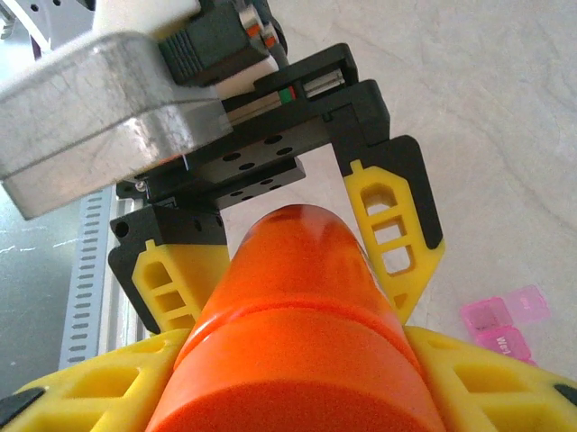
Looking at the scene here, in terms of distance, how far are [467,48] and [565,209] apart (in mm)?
252

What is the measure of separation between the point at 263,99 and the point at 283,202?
0.294m

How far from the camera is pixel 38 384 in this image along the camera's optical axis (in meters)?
0.066

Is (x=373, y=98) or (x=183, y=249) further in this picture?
(x=183, y=249)

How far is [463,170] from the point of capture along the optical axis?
409 millimetres

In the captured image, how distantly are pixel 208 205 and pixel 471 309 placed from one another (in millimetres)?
280

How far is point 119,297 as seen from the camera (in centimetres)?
38.7

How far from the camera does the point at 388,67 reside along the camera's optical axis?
1.578 ft

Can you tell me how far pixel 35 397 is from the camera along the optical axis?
0.061 meters

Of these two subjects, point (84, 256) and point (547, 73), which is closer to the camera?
point (84, 256)

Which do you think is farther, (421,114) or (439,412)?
(421,114)

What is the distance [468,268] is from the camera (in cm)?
36.4

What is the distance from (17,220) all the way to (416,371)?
517 mm

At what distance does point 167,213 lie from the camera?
140mm

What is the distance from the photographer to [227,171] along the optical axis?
0.142m

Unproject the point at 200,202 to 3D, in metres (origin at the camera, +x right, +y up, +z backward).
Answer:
(-0.040, 0.007, -0.170)

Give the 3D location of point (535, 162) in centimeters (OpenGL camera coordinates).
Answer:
(28.9, 6.3, -40.5)

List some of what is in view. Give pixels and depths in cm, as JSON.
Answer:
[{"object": "pink pill organizer", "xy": [505, 322], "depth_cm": 32.1}]
